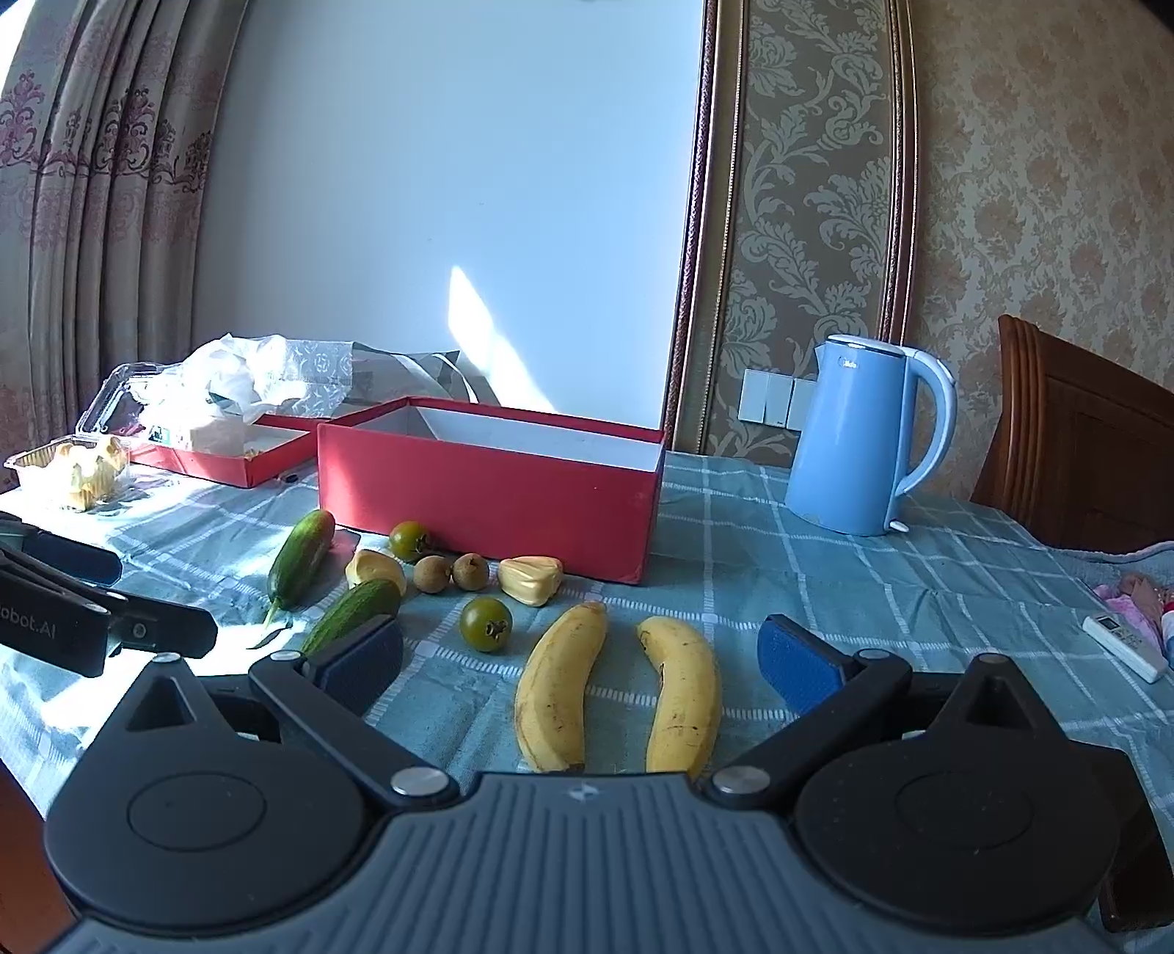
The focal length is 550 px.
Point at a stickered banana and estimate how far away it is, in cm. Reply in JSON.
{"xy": [548, 704], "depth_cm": 25.9}
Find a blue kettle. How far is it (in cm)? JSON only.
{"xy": [850, 475], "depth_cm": 59.8}
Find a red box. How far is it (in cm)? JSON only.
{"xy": [499, 481], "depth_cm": 43.3}
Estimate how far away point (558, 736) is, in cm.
24.4
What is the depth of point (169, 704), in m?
0.068
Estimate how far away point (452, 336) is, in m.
1.069
